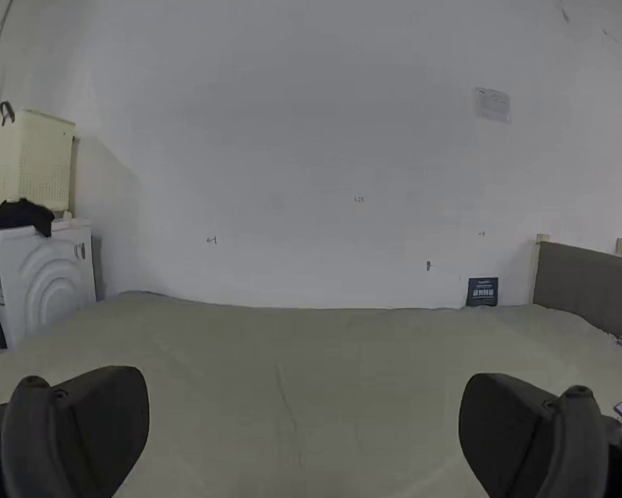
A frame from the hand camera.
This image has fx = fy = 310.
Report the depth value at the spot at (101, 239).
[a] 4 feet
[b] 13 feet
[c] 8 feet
a

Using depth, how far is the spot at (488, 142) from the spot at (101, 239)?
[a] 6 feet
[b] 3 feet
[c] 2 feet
a

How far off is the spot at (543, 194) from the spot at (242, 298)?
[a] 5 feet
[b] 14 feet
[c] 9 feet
a

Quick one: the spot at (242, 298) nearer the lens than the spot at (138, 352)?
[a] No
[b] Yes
a

